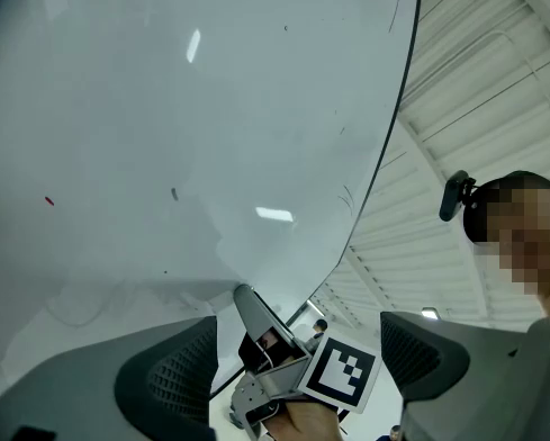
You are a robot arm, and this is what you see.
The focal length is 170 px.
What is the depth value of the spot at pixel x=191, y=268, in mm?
147 millimetres

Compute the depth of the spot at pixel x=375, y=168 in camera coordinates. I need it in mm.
412 millimetres

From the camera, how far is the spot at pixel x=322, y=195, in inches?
10.4 inches

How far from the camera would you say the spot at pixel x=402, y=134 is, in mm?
1033 millimetres

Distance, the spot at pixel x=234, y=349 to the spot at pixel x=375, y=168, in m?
0.609 metres

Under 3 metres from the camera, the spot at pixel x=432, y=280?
yes

